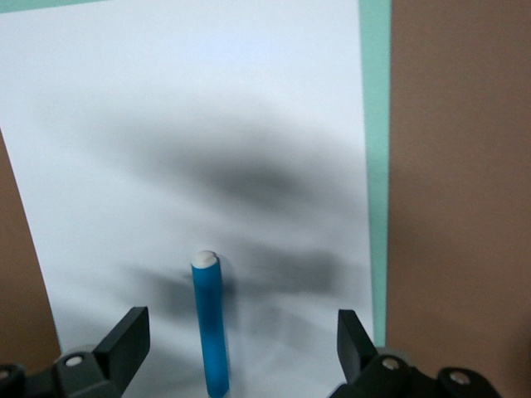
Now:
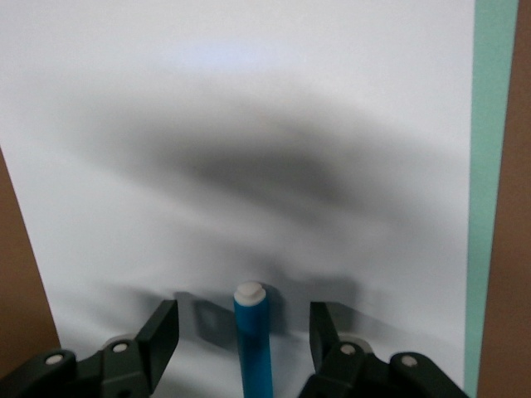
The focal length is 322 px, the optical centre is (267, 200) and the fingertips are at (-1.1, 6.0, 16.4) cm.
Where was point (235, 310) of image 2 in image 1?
[192, 272]
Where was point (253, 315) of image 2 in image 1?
[206, 275]
